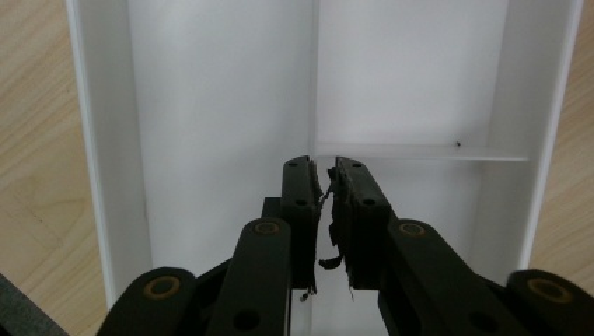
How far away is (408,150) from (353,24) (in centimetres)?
5.5

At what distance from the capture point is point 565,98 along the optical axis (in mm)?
123

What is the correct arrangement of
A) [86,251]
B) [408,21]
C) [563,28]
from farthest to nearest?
[86,251] → [408,21] → [563,28]

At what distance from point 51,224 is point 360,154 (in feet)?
0.470

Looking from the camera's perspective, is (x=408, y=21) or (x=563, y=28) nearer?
(x=563, y=28)

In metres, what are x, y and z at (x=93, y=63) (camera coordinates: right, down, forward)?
(-0.068, -0.035, 0.100)

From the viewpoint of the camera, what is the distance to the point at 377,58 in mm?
120

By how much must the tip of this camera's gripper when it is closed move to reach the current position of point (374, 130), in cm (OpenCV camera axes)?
(2.3, -2.3, 1.3)

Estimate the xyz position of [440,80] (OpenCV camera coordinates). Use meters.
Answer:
(0.058, -0.035, 0.122)

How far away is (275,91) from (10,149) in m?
0.118

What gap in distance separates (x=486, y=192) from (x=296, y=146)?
0.082 meters

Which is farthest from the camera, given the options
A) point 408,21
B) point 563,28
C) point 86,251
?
point 86,251

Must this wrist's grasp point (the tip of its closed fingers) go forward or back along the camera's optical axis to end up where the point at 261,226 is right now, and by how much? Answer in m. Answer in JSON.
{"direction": "back", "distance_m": 0.042}

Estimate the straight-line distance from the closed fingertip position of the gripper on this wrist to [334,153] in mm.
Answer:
20

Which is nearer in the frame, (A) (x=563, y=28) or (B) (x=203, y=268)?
(A) (x=563, y=28)

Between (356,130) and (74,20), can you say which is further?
(356,130)

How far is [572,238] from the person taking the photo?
5.38 inches

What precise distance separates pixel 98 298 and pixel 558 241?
21.8 cm

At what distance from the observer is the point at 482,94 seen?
122 mm

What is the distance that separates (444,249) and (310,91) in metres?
0.080

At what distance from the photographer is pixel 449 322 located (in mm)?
48

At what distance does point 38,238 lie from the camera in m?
0.140

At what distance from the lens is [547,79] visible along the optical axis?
0.099m

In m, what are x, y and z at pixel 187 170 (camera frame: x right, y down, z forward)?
(-0.047, 0.001, 0.131)

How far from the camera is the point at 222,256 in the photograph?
140 millimetres

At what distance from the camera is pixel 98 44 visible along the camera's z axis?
0.103 meters

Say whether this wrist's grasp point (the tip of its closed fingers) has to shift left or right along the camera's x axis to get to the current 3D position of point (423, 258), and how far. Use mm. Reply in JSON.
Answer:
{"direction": "right", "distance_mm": 17}
